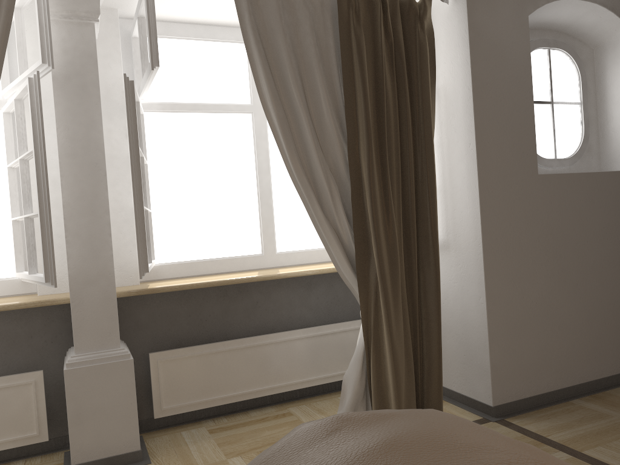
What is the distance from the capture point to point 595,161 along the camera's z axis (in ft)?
11.2

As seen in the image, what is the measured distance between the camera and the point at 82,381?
8.00 ft

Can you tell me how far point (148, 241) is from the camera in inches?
107

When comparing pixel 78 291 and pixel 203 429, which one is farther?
pixel 203 429

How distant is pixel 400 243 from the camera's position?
272 centimetres

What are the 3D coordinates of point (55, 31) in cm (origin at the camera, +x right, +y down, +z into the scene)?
(-116, -92, 245)

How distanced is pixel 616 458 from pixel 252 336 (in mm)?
1906

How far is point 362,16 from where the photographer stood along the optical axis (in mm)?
2597

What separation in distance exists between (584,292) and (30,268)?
2.92 meters

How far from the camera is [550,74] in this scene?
3.26 m

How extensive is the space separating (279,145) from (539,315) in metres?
1.67

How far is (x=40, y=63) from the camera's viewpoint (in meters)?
2.29

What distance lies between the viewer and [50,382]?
2.76 meters

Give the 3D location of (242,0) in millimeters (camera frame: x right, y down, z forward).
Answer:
(-305, -1049, 2425)

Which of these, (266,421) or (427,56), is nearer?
(427,56)

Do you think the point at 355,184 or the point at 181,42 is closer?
the point at 355,184

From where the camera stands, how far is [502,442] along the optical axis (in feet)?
1.50

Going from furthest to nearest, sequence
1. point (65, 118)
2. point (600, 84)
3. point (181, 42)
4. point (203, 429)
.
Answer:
point (600, 84) > point (181, 42) > point (203, 429) > point (65, 118)

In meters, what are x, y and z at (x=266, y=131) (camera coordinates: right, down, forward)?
(-0.27, -0.63, 3.35)

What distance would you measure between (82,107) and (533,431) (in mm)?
2623

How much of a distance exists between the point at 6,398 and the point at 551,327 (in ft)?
9.25

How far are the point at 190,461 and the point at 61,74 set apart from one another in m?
1.89

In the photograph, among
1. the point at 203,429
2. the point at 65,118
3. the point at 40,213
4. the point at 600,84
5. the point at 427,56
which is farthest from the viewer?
the point at 600,84
